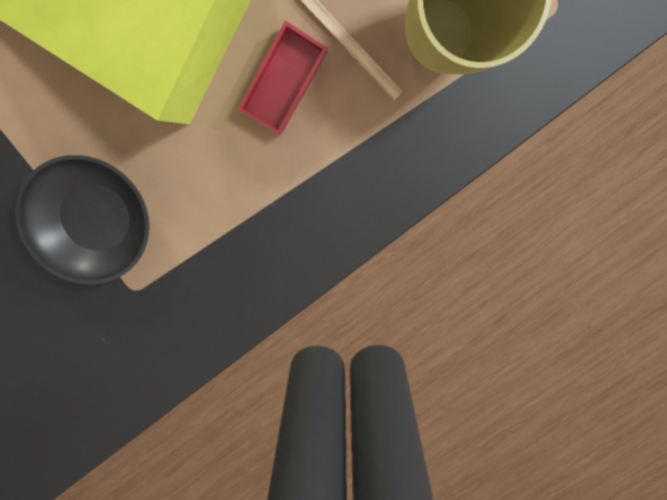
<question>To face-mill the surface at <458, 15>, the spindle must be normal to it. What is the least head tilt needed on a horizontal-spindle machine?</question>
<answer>~90 deg</answer>
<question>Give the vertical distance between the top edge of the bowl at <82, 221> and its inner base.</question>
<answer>~0.02 metres</answer>
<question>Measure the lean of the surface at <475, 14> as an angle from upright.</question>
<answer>~16 deg</answer>
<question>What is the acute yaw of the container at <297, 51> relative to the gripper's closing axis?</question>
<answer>~58 deg</answer>
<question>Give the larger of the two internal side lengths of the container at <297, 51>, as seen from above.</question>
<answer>~0.07 metres</answer>
